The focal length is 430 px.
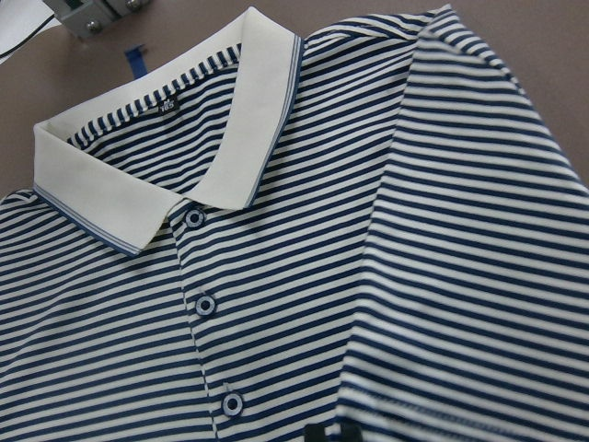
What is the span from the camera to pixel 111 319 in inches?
9.41

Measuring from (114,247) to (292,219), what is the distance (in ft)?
0.338

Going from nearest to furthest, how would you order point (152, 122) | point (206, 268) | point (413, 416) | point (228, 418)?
point (413, 416)
point (228, 418)
point (206, 268)
point (152, 122)

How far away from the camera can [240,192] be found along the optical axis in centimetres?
22.9

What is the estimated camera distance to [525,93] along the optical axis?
21.8 centimetres

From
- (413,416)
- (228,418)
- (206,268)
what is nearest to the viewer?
(413,416)

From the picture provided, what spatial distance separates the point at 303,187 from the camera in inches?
9.08

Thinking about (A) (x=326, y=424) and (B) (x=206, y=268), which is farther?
(B) (x=206, y=268)

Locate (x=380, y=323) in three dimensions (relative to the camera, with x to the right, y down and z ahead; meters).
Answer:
(0.040, 0.049, 0.198)

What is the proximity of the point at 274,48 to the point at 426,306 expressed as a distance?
0.167 metres

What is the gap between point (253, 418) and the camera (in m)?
0.203

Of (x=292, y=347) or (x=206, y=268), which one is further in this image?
(x=206, y=268)

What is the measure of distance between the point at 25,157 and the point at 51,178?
0.053 metres

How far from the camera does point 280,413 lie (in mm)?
201

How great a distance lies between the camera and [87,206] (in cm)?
25.5

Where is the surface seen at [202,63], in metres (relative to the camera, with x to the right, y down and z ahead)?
(-0.058, -0.096, 0.264)

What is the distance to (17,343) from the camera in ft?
0.827

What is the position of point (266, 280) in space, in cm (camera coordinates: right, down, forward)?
(-1.5, 3.1, 22.0)

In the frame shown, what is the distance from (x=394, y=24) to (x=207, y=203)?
0.477 feet

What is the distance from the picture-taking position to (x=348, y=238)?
8.54 inches

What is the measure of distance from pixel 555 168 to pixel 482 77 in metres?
0.057

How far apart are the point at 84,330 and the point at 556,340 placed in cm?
23.9

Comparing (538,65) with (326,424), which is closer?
(326,424)
